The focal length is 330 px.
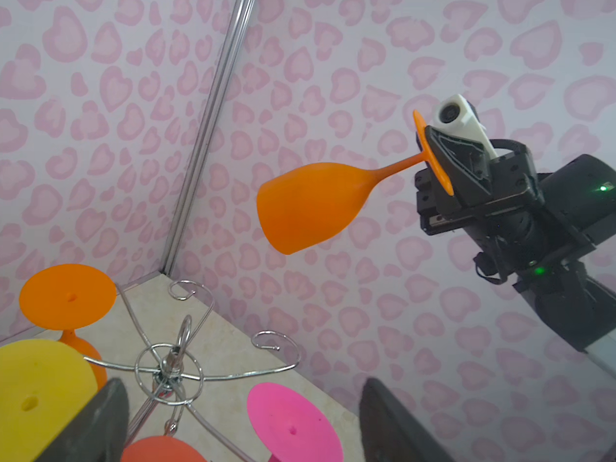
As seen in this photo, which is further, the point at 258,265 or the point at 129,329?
the point at 258,265

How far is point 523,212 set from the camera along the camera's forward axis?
1.204 ft

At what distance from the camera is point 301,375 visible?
32.56 inches

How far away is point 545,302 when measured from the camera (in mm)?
389

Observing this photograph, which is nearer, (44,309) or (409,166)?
(44,309)

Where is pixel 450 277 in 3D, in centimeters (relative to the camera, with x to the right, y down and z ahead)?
(28.7, 8.9, 77.5)

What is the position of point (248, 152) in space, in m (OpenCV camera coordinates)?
(-0.160, -0.194, 0.836)

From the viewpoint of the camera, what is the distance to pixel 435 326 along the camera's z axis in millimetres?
799

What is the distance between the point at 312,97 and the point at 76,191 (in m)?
0.548

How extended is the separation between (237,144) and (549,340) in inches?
29.94

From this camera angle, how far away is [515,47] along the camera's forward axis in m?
0.676

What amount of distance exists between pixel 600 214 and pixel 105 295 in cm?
46.9

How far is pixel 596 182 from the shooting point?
37.1 centimetres

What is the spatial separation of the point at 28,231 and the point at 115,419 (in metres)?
0.598

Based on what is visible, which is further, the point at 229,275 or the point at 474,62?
the point at 229,275

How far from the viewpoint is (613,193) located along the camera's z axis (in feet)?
1.199

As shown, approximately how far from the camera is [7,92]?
37.4 centimetres

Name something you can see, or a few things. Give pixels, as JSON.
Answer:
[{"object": "chrome wine glass rack", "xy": [170, 369]}]
